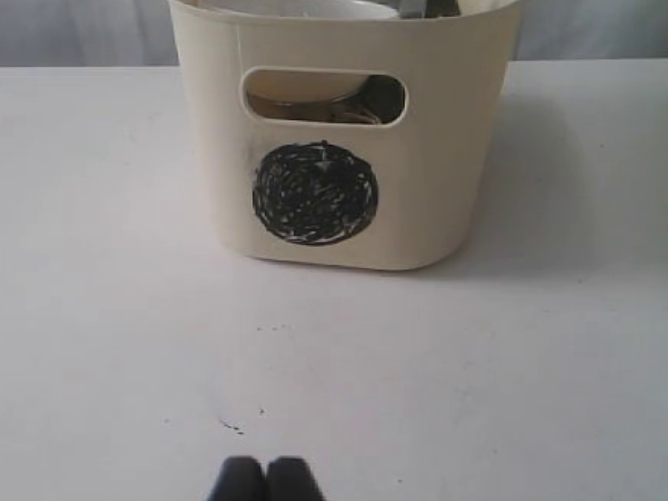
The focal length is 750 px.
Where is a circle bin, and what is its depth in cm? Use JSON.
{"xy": [373, 197], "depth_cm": 38.5}
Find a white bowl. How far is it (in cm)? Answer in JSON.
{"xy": [292, 87], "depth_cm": 37.6}
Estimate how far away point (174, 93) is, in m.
0.643
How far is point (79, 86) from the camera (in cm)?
66.4
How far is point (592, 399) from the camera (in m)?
0.339
